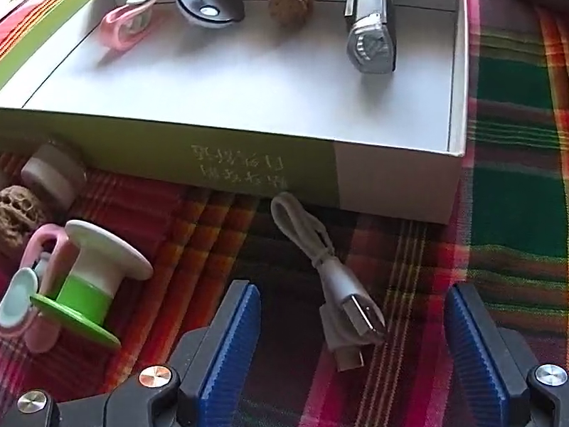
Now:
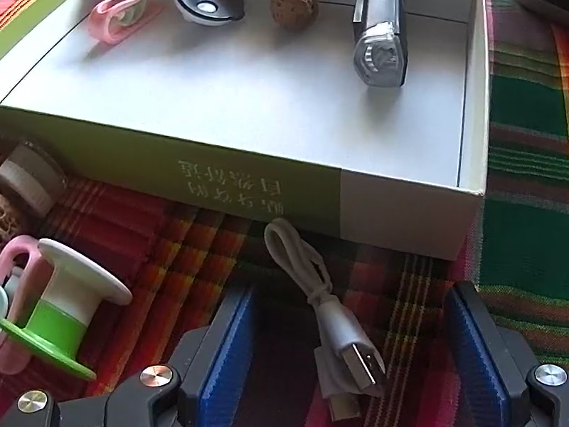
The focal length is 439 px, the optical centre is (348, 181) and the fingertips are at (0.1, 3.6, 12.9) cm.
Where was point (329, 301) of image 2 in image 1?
[331, 261]
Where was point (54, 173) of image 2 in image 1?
[76, 166]
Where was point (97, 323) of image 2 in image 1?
[121, 295]
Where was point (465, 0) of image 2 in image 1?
out of view
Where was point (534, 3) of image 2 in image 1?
out of view
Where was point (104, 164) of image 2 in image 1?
[122, 155]
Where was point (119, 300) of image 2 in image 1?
[141, 275]
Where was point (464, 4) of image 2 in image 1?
out of view
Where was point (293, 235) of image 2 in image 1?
[296, 206]
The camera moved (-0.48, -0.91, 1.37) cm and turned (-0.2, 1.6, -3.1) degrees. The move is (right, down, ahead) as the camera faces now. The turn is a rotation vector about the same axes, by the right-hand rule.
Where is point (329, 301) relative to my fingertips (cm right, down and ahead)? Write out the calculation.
In image 1: (331, 261)
Lens distortion: small
With the camera's turn undone = (331, 261) rotated by (0.2, -1.6, 3.1) degrees = (314, 258)
Shift in y = 258 − 301 = -43 px
Pixels from centre = 258 − 181 = 77 px
Depth = (focal length × move down − pixels from centre × move ahead) ÷ shift = (439 × (-0.91) − 77 × 1.37) ÷ (-43) = (-399.49 − 105.49) ÷ (-43) = -504.98 ÷ (-43) = 11.7 cm
Right of the camera = (x − centre x) × depth ÷ focal length = (329 − 348) × 11.7 ÷ 439 = -0.5 cm
Down from the camera = (y − centre y) × depth ÷ focal length = (301 − 181) × 11.7 ÷ 439 = 3.2 cm
From the fingertips = (right, down, depth) − fingertips = (-0.5, 3.2, 11.7) − (0.1, 3.6, 12.9) = (-0.6, -0.4, -1.2) cm
Would closing now pinch that exact spot? yes
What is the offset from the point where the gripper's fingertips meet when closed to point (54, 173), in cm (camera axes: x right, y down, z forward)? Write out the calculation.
In image 1: (76, 166)
Lens distortion: too large to triangulate
Depth by eye ≈ 13.6 cm
Right of the camera ≈ -10.9 cm
Down from the camera ≈ -0.3 cm
From the fingertips = (right, down, depth) − fingertips = (-10.9, -0.3, 13.6) − (0.1, 3.6, 12.9) = (-11.0, -3.9, 0.7) cm
Would closing now pinch that exact spot? no
